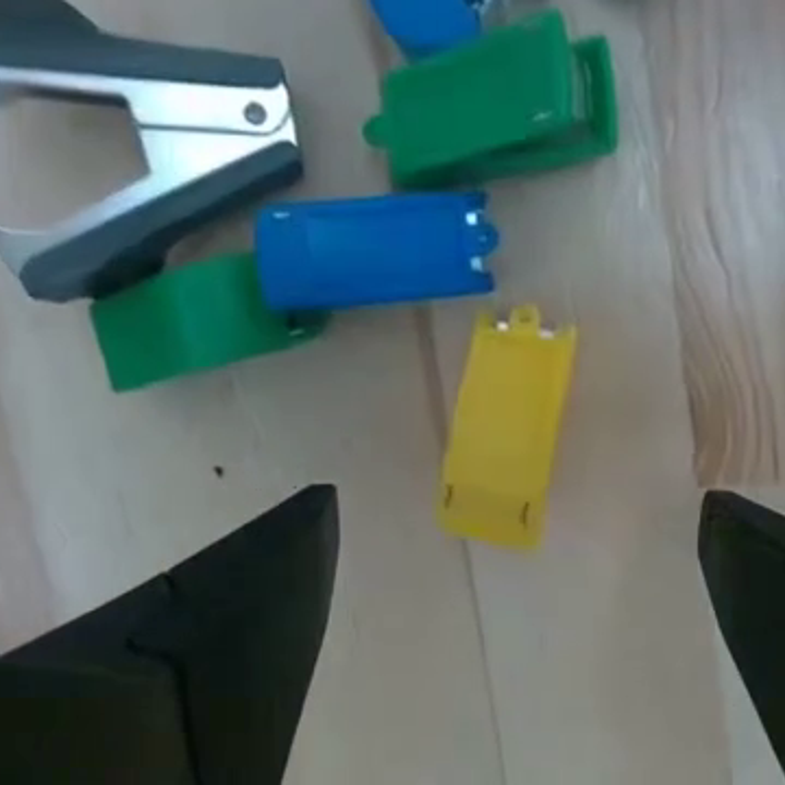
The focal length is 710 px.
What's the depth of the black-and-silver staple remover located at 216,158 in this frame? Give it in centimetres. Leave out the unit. 12.2
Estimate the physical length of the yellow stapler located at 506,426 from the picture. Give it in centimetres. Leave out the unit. 3.9
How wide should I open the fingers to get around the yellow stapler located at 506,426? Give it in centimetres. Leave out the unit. 1.7
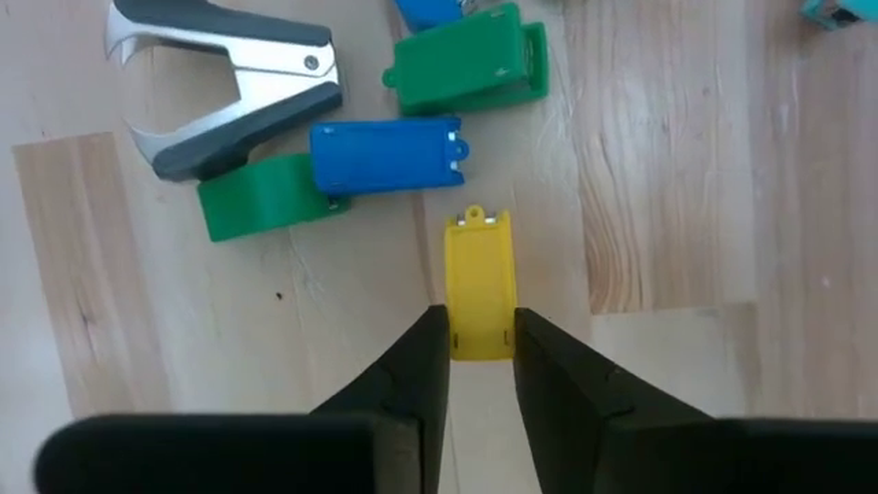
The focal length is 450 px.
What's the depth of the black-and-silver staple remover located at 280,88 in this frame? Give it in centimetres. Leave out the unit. 11.7
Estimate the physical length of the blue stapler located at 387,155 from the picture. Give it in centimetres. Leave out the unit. 3.9
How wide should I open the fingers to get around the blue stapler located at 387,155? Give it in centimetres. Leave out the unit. 1.7
